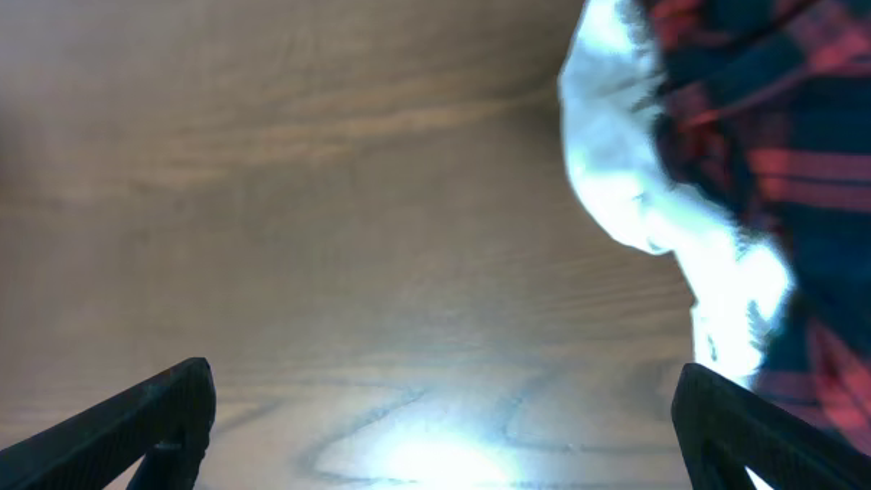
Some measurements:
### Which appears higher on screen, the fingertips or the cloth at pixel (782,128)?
the cloth at pixel (782,128)

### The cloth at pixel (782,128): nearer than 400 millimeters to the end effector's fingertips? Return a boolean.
true

